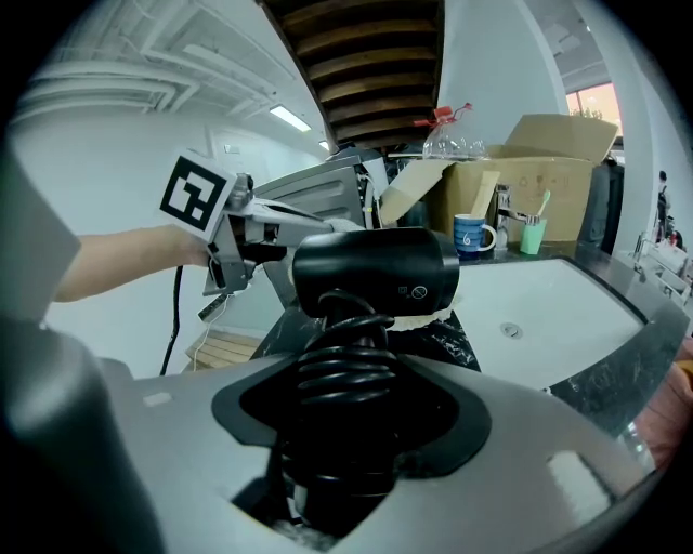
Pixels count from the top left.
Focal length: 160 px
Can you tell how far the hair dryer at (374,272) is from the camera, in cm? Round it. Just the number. 11
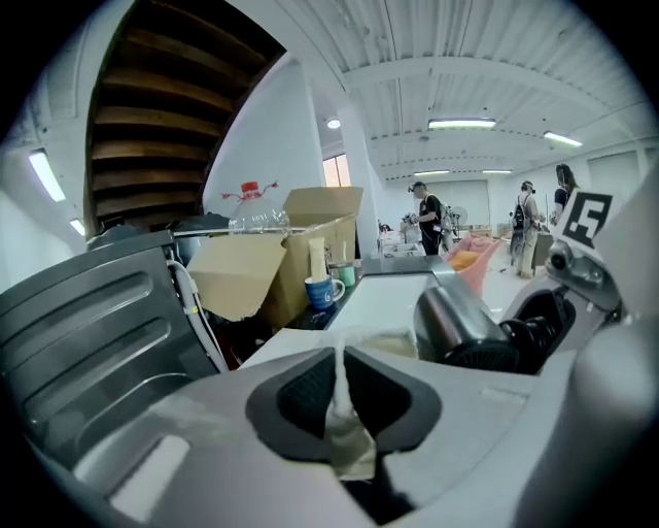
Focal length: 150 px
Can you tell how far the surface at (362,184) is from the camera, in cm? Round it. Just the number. 165
